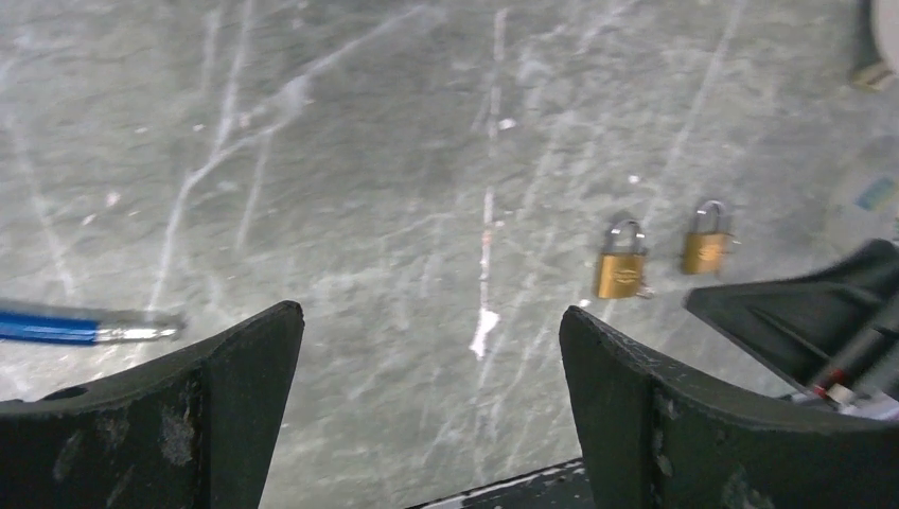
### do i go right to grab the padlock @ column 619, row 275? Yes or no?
yes

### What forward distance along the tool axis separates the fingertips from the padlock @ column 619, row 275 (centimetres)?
11.5

